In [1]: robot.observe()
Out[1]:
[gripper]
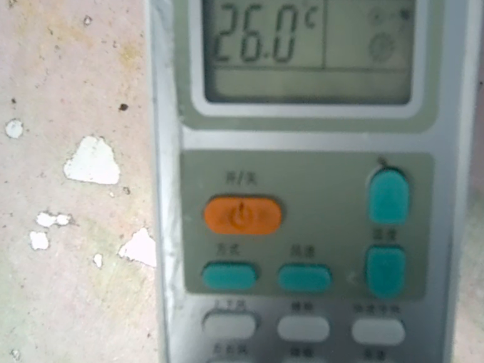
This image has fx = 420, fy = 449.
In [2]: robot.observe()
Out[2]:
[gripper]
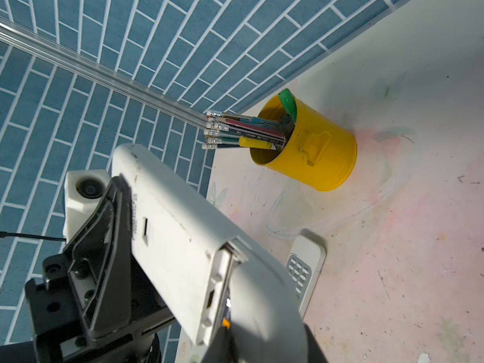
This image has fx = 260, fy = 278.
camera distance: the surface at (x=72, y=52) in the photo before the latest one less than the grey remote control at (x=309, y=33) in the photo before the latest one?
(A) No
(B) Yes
(A)

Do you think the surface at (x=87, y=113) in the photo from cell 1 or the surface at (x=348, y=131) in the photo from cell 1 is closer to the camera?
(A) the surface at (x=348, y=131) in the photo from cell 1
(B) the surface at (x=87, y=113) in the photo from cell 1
(A)

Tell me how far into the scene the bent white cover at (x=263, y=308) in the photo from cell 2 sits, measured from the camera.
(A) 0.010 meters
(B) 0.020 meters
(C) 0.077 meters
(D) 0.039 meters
(C)

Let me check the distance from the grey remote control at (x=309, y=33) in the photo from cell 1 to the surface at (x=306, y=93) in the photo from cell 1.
0.009 meters

